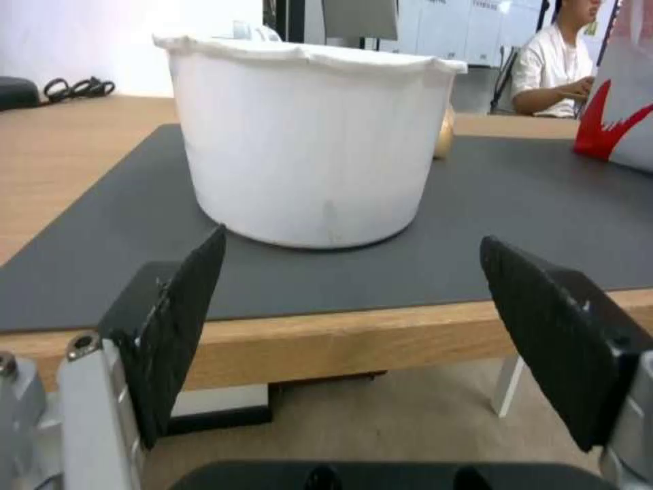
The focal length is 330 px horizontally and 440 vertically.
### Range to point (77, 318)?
Looks like 16.0 centimeters.

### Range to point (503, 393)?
Looks like 117.2 centimeters.

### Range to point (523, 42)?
Looks like 303.3 centimeters.

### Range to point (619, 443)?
Looks like 7.4 centimeters.

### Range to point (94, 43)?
Looks like 66.5 centimeters.

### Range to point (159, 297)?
Looks like 8.7 centimeters.

